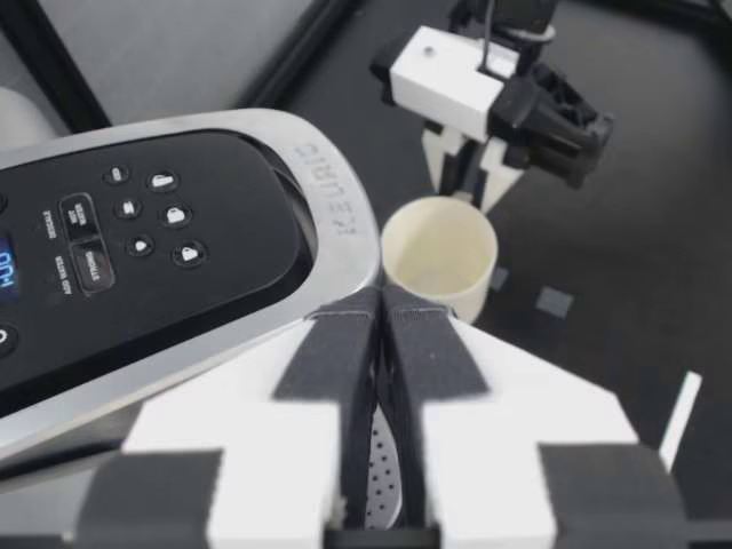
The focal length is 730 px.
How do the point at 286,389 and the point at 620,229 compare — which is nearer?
the point at 286,389

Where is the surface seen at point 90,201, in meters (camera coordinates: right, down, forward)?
(-0.096, -0.022, 0.236)

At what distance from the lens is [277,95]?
639mm

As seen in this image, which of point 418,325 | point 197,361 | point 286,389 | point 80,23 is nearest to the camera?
point 286,389

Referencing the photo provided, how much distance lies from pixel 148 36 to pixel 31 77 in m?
0.09

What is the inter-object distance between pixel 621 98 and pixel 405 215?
250 millimetres

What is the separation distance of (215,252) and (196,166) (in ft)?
0.12

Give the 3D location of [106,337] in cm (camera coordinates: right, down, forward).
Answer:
(-8.2, 2.0, 21.3)

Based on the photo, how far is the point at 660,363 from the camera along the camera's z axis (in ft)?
1.67

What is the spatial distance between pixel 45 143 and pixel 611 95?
487 mm

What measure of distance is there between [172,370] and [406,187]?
0.40 metres

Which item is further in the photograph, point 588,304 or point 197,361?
point 588,304

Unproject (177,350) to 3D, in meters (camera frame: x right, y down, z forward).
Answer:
(-0.062, 0.024, 0.216)

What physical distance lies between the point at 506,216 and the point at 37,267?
40.5 cm

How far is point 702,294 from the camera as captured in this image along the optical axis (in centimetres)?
53.0

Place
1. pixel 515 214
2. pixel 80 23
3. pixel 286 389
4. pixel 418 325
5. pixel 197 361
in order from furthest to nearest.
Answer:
pixel 515 214 → pixel 80 23 → pixel 197 361 → pixel 418 325 → pixel 286 389

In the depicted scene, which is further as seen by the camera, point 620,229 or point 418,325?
point 620,229

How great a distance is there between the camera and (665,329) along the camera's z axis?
52.0cm

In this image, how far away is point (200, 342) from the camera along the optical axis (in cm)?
21.8

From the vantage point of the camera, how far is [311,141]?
0.27 m

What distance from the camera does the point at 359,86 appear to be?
0.65 meters

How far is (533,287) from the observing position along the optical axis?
544mm

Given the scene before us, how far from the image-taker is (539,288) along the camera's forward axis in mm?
543
